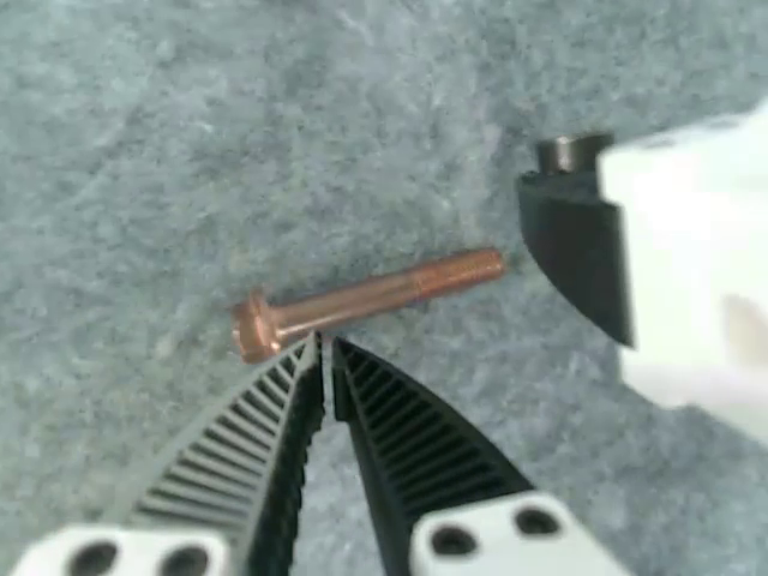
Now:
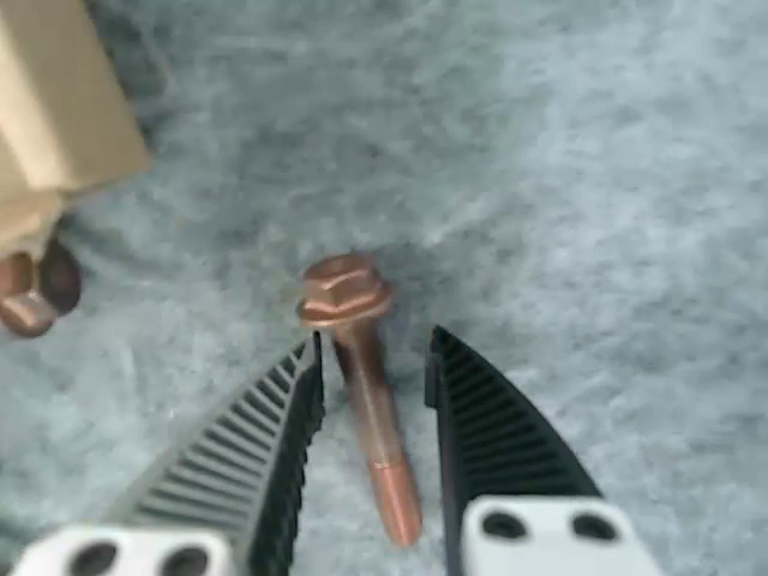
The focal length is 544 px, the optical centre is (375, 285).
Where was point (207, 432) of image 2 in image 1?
on the gripper
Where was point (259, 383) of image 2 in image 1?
on the gripper
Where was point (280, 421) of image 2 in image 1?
on the gripper
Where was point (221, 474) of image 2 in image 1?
on the gripper
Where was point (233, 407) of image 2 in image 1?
on the gripper
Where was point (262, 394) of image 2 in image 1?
on the gripper
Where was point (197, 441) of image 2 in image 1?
on the gripper
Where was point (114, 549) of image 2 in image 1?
on the gripper
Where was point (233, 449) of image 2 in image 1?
on the gripper
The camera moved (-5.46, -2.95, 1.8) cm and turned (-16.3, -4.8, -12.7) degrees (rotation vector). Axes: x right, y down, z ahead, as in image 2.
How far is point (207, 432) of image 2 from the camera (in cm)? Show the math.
Match in image 1: it moves with the camera, so can't triangulate
Depth ≈ 9.6 cm
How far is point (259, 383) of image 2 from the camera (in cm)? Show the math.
Match in image 1: it moves with the camera, so can't triangulate
Depth ≈ 10.8 cm
